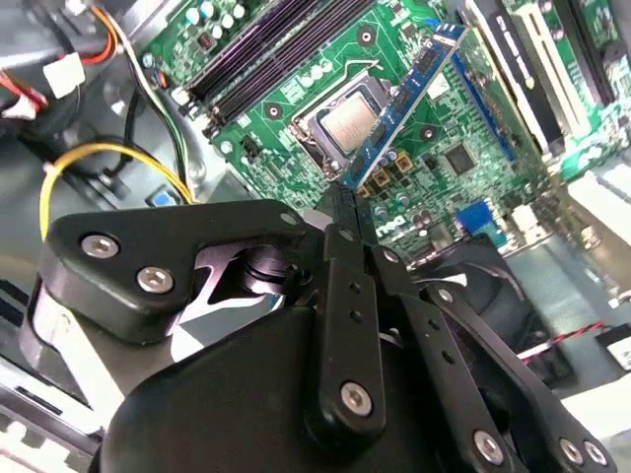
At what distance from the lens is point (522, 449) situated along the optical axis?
0.283 ft

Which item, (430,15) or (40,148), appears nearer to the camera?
(430,15)

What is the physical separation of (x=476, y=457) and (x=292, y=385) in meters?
0.03

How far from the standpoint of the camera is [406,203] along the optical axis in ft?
0.94

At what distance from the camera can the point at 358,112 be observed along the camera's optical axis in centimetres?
25.5

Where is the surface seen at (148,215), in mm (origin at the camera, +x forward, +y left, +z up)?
(88, 38, 4)

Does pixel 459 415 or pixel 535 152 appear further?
pixel 535 152

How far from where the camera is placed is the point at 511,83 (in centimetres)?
18.1

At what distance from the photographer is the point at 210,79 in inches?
9.68

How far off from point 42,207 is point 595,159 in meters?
0.36

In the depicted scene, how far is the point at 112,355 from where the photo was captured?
6.9 cm

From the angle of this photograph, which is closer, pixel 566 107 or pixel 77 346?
pixel 77 346

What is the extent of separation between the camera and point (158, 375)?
0.06m

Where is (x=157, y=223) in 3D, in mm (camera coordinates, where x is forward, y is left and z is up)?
(88, 35, 2)

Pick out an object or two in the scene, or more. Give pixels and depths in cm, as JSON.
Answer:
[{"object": "processor socket", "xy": [343, 126], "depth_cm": 26.0}, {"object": "motherboard", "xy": [444, 163], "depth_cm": 27.6}]

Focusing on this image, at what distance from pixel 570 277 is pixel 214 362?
22.7 cm

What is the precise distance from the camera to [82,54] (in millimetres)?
213

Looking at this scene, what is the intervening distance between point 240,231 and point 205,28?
0.19m
